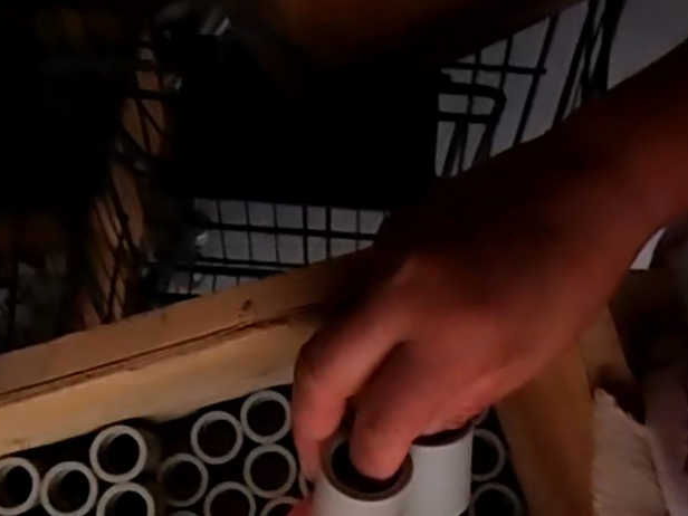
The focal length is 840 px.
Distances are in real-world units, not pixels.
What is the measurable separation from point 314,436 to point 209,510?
9.99 inches

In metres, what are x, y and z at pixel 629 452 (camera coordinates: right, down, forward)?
(0.100, 0.068, 0.292)

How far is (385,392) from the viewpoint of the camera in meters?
0.265

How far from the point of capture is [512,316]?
0.258 metres

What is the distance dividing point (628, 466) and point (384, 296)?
4.32 inches

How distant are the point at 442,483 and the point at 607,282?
0.096 metres

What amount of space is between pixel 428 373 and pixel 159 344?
0.360 feet

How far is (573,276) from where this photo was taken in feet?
0.891

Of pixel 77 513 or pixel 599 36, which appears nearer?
pixel 77 513

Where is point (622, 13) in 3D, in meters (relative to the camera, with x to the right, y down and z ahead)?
(0.202, -0.177, 0.603)

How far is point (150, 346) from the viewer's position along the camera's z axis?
12.34 inches

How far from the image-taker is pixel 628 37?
2.002 feet

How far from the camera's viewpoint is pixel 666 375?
0.302m

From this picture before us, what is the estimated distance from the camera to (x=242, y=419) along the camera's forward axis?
52.4 centimetres

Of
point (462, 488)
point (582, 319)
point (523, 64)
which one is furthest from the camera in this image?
point (523, 64)

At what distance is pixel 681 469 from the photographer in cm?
26.1

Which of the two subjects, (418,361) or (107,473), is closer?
(418,361)

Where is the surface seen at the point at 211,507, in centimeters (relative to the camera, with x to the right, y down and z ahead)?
(-8.1, 15.2, 51.7)

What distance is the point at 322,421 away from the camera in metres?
0.282

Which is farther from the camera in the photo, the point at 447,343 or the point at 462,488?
the point at 462,488

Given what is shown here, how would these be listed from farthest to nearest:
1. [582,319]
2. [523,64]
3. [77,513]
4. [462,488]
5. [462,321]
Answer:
[523,64] → [77,513] → [462,488] → [582,319] → [462,321]

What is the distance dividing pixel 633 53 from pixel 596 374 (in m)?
0.386

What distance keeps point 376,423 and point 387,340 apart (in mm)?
27
